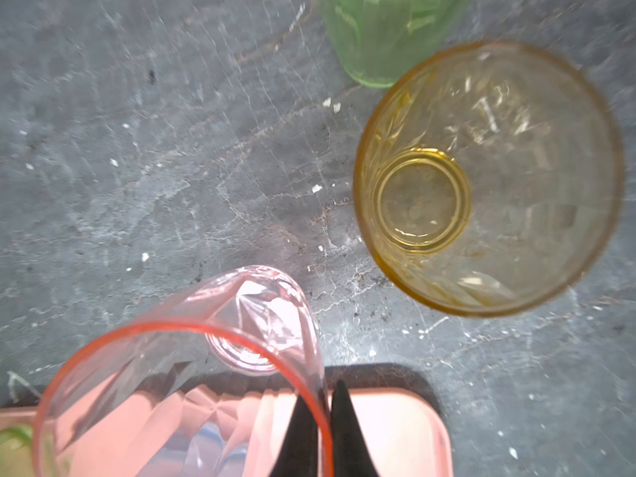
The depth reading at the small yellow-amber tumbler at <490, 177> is 16.9 cm.
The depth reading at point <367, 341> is 18.5 cm.
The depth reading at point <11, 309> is 22.4 cm.
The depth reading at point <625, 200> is 15.9 cm.
